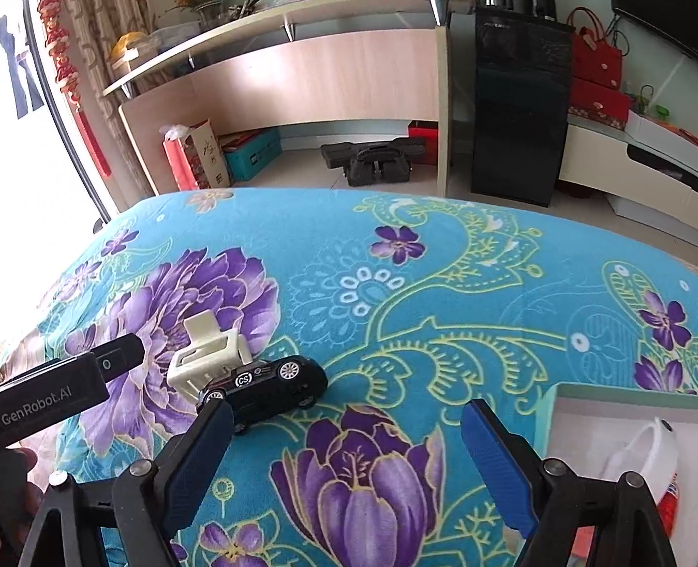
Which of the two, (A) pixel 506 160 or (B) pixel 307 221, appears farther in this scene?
(A) pixel 506 160

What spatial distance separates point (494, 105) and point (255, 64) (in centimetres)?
98.9

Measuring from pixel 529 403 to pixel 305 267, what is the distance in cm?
18.6

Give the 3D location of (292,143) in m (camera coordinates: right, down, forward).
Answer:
(-0.297, -0.759, 1.575)

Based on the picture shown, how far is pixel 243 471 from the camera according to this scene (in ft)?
0.475

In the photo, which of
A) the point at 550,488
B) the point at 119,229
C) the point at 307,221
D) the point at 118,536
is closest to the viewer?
the point at 550,488

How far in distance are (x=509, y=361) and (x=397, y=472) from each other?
93 mm

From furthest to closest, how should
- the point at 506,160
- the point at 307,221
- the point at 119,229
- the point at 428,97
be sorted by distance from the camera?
1. the point at 428,97
2. the point at 506,160
3. the point at 119,229
4. the point at 307,221

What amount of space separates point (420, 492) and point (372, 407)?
2.17 inches

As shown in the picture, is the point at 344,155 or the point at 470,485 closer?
the point at 470,485

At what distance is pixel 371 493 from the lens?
13.3 centimetres

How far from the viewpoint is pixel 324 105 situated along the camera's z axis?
3.955 ft

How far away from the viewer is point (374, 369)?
0.596 feet

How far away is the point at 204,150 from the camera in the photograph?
46.03 inches

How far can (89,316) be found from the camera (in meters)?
0.249

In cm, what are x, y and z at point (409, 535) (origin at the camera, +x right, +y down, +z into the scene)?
(3.0, 12.0, 11.5)

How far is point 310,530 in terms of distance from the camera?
0.121 metres

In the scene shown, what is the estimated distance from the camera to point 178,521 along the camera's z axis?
54 millimetres

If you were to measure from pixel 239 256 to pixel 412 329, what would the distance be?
168 millimetres

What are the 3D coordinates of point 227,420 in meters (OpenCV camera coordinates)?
(-0.044, 0.049, 0.101)

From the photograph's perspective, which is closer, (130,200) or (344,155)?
(344,155)

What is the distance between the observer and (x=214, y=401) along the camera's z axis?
10.1 cm

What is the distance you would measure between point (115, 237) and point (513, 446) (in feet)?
1.604
